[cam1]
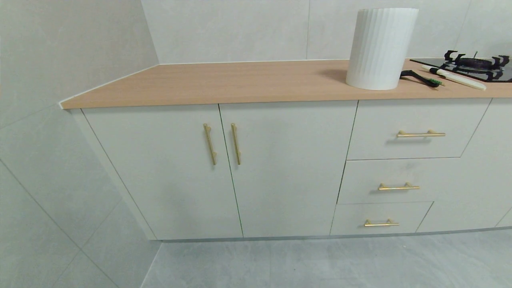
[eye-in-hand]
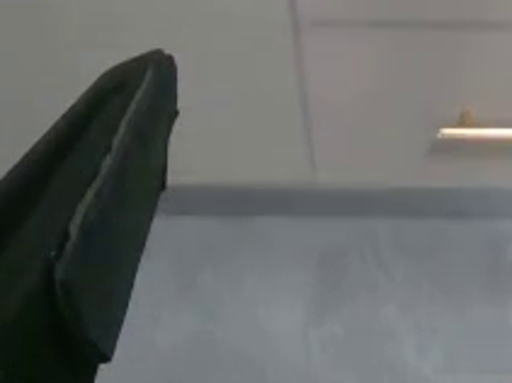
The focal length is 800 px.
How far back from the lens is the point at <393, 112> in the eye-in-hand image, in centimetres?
Maybe 80 centimeters.
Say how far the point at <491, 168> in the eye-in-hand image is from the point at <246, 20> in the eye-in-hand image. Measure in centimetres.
About 33 centimeters apart.
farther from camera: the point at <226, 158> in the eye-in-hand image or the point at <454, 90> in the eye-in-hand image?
The point at <226, 158> in the eye-in-hand image is the farther one.
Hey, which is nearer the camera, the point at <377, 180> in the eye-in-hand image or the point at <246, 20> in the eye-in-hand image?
That's the point at <246, 20> in the eye-in-hand image.
